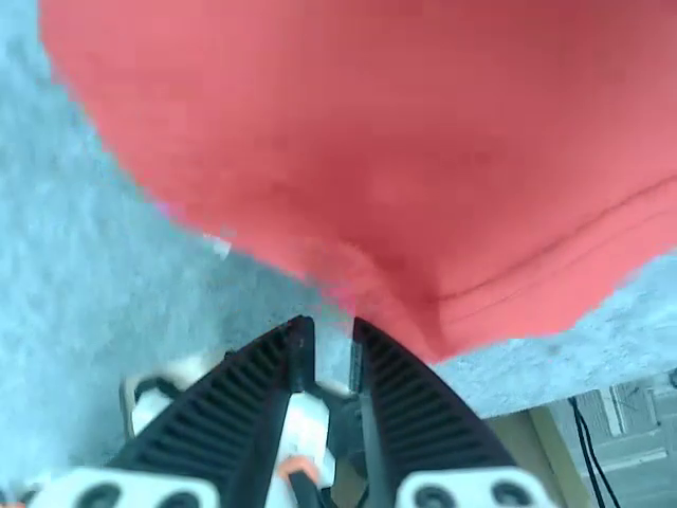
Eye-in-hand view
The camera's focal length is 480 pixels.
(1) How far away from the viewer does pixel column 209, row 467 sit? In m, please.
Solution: 0.080 m.
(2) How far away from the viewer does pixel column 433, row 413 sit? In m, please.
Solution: 0.095 m.
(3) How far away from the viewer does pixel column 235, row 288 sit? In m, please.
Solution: 0.224 m.
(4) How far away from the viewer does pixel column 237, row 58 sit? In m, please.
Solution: 0.170 m.
